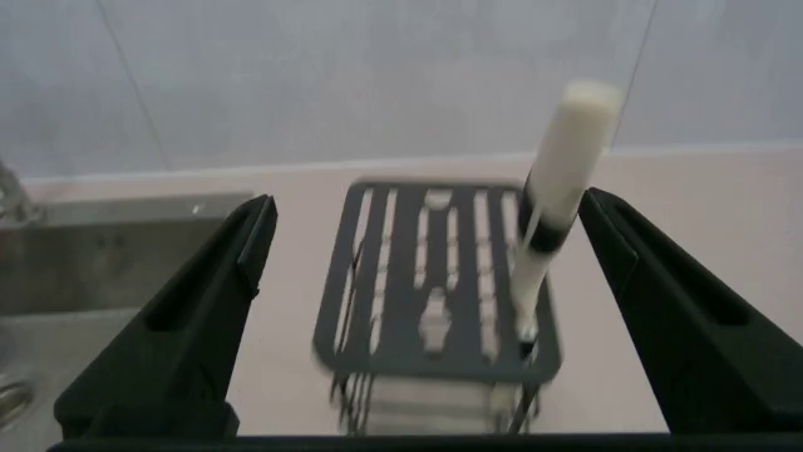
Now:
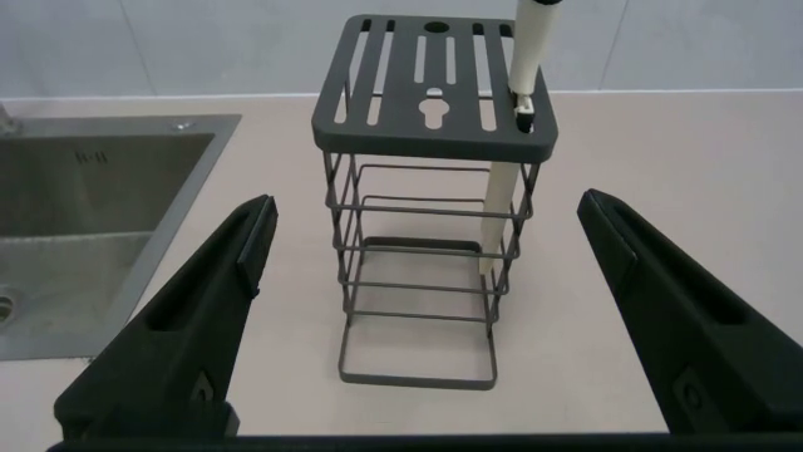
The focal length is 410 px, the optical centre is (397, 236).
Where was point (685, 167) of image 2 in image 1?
[700, 247]
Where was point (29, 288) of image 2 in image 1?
[52, 369]
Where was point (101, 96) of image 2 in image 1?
[120, 173]
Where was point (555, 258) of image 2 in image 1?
[567, 366]
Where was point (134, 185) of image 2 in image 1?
[152, 264]
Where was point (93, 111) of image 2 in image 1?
[113, 190]
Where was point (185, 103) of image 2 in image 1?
[199, 179]
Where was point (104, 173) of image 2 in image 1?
[123, 255]
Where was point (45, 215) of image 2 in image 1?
[68, 293]
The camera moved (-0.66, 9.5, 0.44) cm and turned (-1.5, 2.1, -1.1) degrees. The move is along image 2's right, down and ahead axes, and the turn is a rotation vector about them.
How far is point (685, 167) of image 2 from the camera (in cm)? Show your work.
Same point in image 1: (700, 247)
Lens distortion: small
With the camera's turn undone = (700, 247) rotated by (1.5, -2.1, 1.1) degrees = (677, 242)
Disparity in y = 242 - 167 = 75 px
Pixels from centre = 242 - 236 = 6 px
Depth = (focal length * move down - pixels from centre * move ahead) / disparity = (410 * 9.5 - 6 * 0.44) / 75 = (3895 - 2.64) / 75 = 3892.36 / 75 = 51.9 cm
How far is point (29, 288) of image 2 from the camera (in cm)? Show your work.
Same point in image 1: (52, 369)
Lens distortion: small
With the camera's turn undone = (52, 369) rotated by (1.5, -2.1, 1.1) degrees = (26, 354)
Disparity in y = 354 - 288 = 66 px
Pixels from centre = 354 - 236 = 118 px
Depth = (focal length * move down - pixels from centre * move ahead) / disparity = (410 * 9.5 - 118 * 0.44) / 66 = (3895 - 51.92) / 66 = 3843.08 / 66 = 58.2 cm
